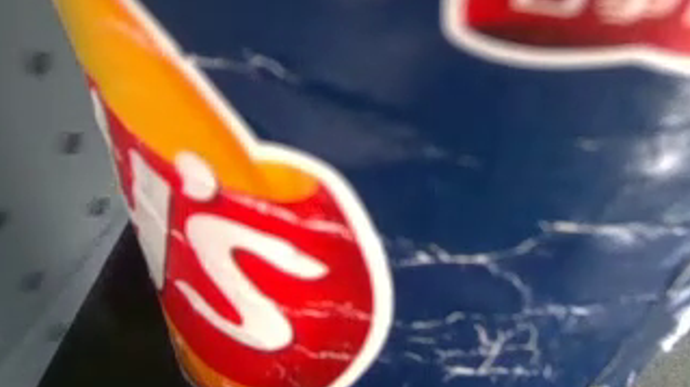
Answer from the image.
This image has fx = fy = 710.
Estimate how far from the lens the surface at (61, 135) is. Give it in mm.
155
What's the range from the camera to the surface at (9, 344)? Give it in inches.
6.5
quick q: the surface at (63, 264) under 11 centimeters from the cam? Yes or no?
no
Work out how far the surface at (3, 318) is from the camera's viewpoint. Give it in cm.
16.0
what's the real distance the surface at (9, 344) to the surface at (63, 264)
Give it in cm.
2.2
